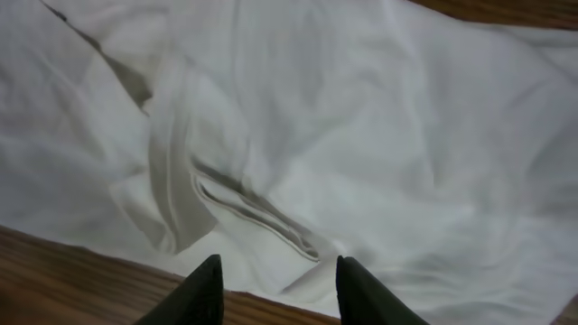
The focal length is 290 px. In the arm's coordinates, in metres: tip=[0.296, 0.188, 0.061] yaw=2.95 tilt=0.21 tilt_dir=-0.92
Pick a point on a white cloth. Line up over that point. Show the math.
White cloth: pixel (382, 113)
Spot straight below the gripper: (306, 191)
Offset right in the picture ~ 0.036 m
Offset up in the picture ~ 0.043 m
Picture right, in the arm's axes = (cos(yaw), sin(yaw)) = (cos(2.95), sin(2.95)) = (-0.982, 0.190)
Picture up, in the arm's axes = (-sin(yaw), cos(yaw)) = (-0.190, -0.982)
Move = offset right * picture right + offset up * picture up = 0.036 * (-0.982, 0.190) + 0.043 * (-0.190, -0.982) = (-0.044, -0.035) m
Target = tip + move = (0.296, 0.188) + (-0.044, -0.035) = (0.252, 0.153) m
Length of the move = sqrt((-0.044)**2 + (-0.035)**2) = 0.056 m
Lined up already (within 0.02 m)? 0.056 >= 0.02, so no
